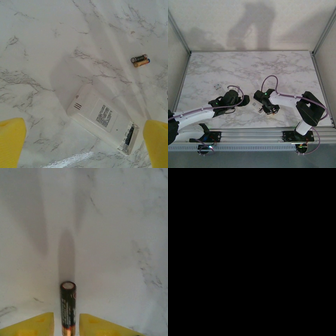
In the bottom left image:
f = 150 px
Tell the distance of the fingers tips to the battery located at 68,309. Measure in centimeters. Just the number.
0.7
